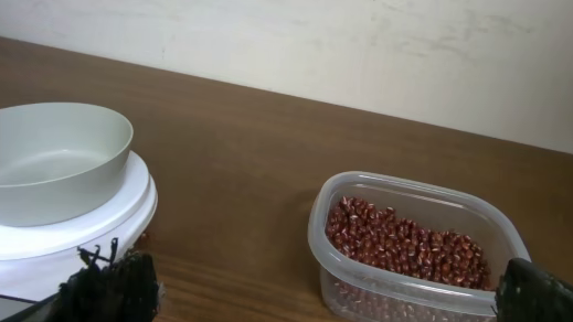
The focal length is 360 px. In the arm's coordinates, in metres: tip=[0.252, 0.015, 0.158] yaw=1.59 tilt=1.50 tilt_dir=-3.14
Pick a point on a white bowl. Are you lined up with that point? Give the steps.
White bowl: at (54, 143)
Where the gripper would land, going straight down: below the picture
Error right in the picture ≈ -0.230 m
Error up in the picture ≈ 0.205 m
Picture right, in the arm's axes = (cos(yaw), sin(yaw)) = (cos(1.59), sin(1.59)) = (-0.019, 1.000)
Picture up, in the arm's axes = (-sin(yaw), cos(yaw)) = (-1.000, -0.019)
Move = error right · picture right + error up · picture up = -0.230 · (-0.019, 1.000) + 0.205 · (-1.000, -0.019) = (-0.201, -0.234) m
Target = tip + move = (0.252, 0.015) + (-0.201, -0.234) = (0.051, -0.219) m
Length of the move = √((-0.201)² + (-0.234)²) = 0.308 m
Lined up (within 0.02 m)? 0.308 ≥ 0.02, so no
